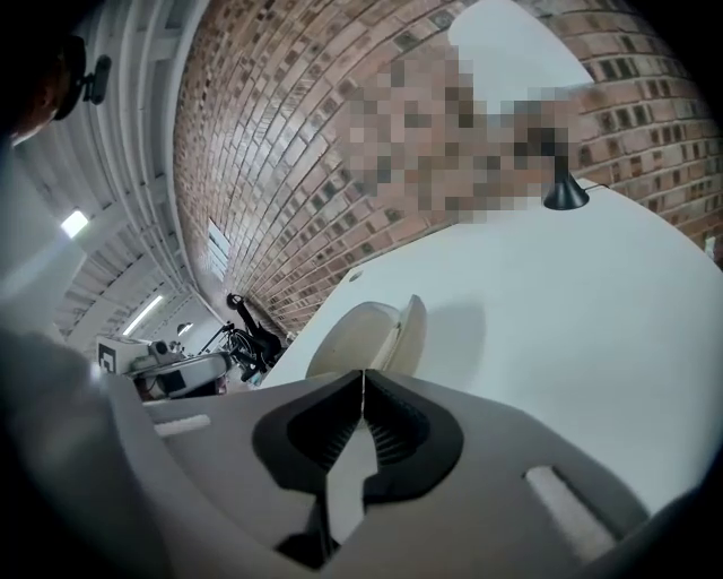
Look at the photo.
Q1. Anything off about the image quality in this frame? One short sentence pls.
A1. Yes, there's strong fisheye distortion with dark corners, and part of the image is pixelated.

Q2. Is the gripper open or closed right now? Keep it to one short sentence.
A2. The gripper looks closed, with its black finger tips meeting.

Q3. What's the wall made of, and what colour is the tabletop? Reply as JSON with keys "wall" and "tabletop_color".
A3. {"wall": "brick", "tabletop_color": "white"}

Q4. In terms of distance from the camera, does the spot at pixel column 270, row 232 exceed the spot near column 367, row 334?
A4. Yes

